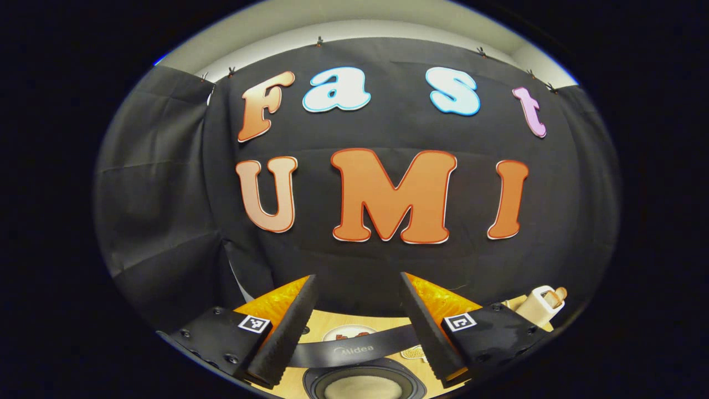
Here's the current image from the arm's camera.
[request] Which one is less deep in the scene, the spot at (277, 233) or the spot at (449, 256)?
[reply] The spot at (449, 256)
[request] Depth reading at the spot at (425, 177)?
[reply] 18.2 in
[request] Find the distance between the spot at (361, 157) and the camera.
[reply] 19.7 in
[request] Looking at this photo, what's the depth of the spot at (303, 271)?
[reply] 25.8 in
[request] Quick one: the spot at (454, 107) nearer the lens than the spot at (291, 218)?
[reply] Yes
